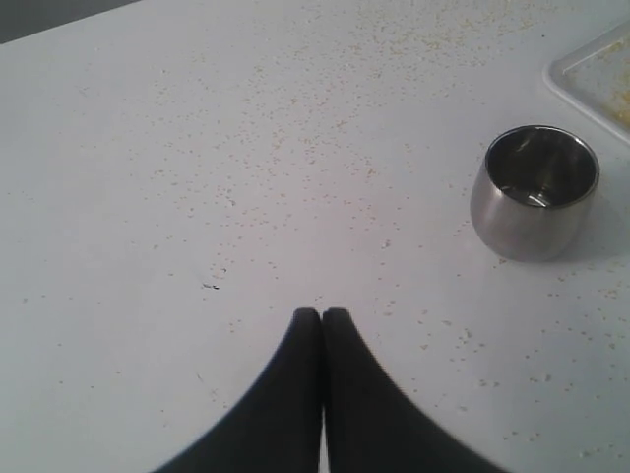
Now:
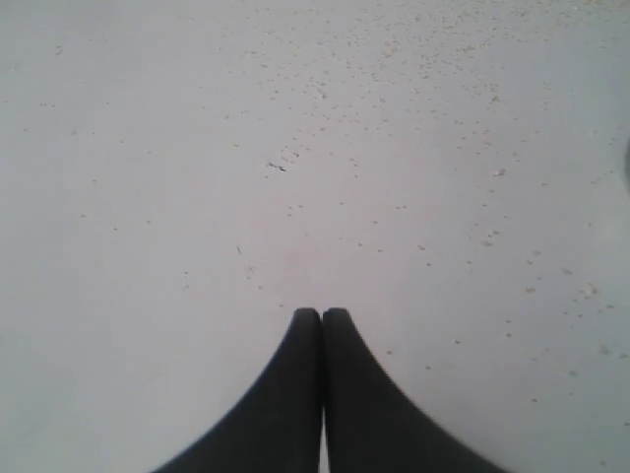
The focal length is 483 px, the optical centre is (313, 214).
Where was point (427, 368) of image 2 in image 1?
hidden
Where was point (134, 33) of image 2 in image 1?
[47, 177]
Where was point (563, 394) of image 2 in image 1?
[459, 428]
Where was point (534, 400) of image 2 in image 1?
hidden
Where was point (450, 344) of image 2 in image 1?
hidden
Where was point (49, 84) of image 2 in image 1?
out of view
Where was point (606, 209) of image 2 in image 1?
[468, 258]
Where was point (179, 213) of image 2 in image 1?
[141, 355]
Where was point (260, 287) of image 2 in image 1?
[224, 405]
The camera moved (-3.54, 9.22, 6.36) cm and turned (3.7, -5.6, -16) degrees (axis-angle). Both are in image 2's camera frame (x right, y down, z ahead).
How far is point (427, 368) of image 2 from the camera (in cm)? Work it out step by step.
In image 1: hidden, so can't triangulate
Estimated depth ≈ 22.6 cm
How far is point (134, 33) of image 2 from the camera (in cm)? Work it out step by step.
In image 1: (47, 177)
Lens distortion: small
With the camera's turn undone = (47, 177) rotated by (-3.7, 5.6, 16) degrees = (122, 147)
Disparity in y = 147 - 33 = 114 px
Pixels from centre = 147 - 214 = -67 px
Depth = (focal length * move down - pixels from centre * move ahead) / disparity = (483 * 9.22 - (-67) * 6.36) / 114 = (4453.26 - (-426.12)) / 114 = 4879.38 / 114 = 42.8 cm
